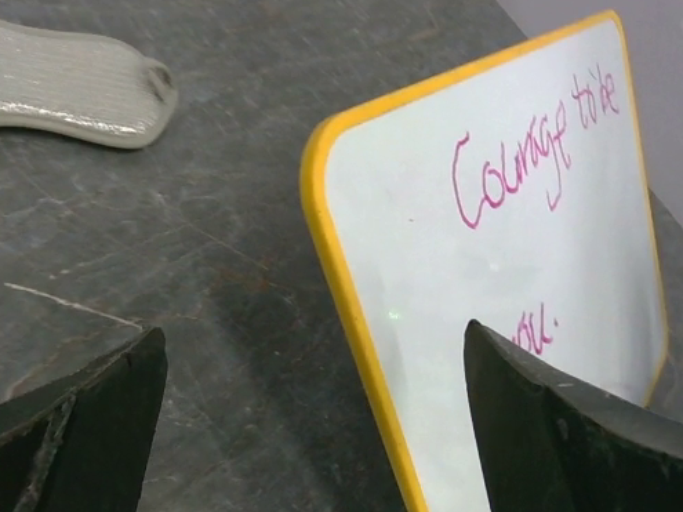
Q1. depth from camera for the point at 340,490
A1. 28.4 cm

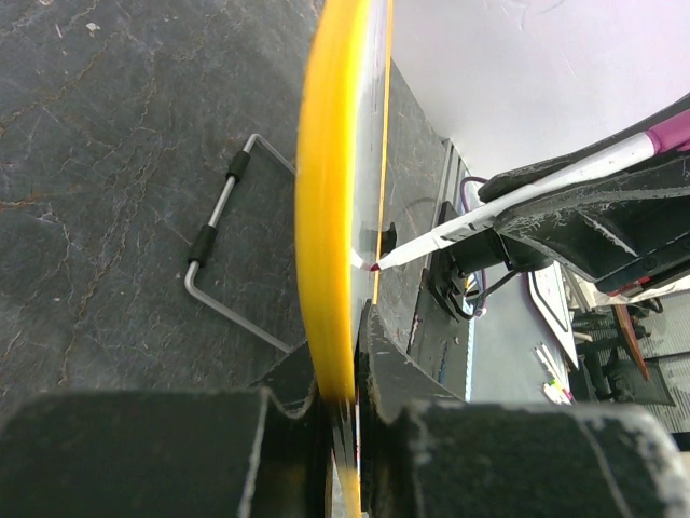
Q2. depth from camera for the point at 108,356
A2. 19.7 cm

